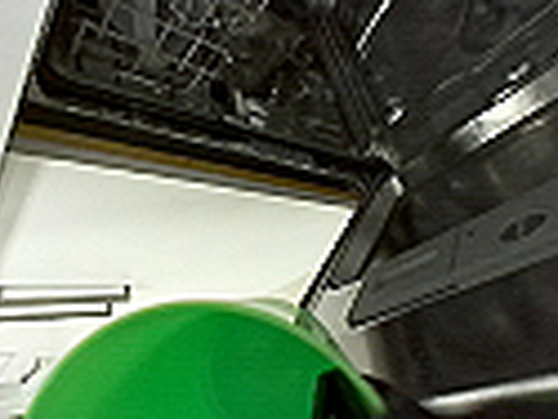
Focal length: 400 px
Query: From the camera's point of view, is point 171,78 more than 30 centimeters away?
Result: yep
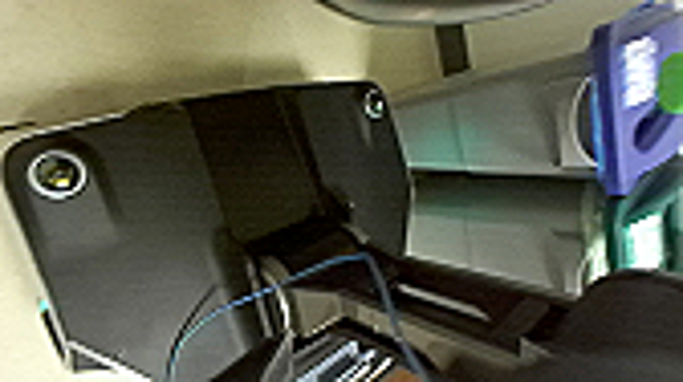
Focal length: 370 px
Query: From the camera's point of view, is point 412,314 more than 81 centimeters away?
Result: nope
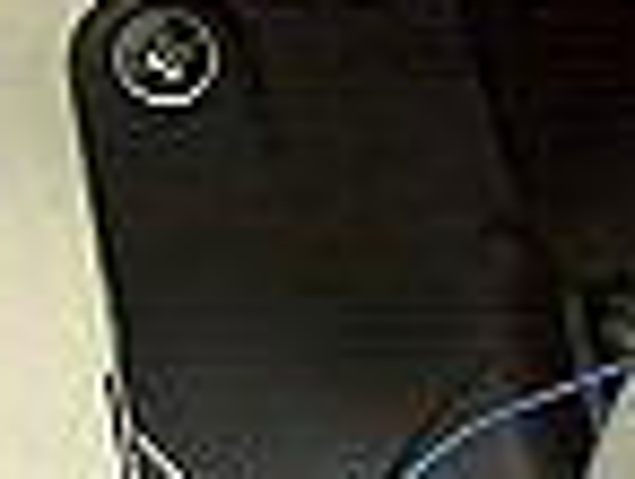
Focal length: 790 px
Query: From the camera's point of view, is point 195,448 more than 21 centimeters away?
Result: yep
